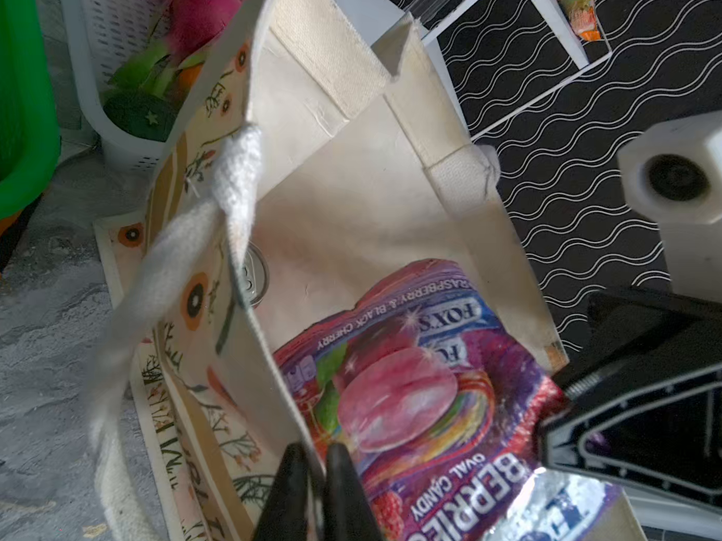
The surface at 472,318 — depth? Measure in m. A rough figure will do.
=> 0.15
The surface at 608,99 — depth? Measure in m. A rough figure will do.
=> 0.61
The surface at 684,398 — depth? Measure in m. A rough figure will do.
=> 0.15
